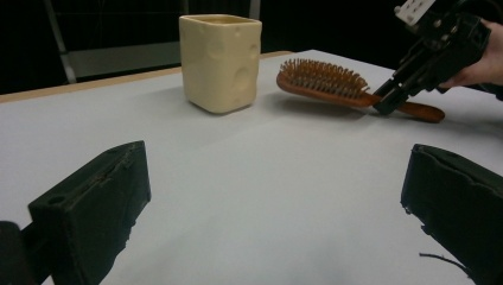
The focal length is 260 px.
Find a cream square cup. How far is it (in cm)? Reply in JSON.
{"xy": [218, 36], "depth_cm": 28.2}
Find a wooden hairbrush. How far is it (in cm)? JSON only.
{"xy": [311, 78], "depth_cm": 34.5}
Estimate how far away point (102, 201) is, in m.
0.066
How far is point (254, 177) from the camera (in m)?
0.237
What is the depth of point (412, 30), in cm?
29.6
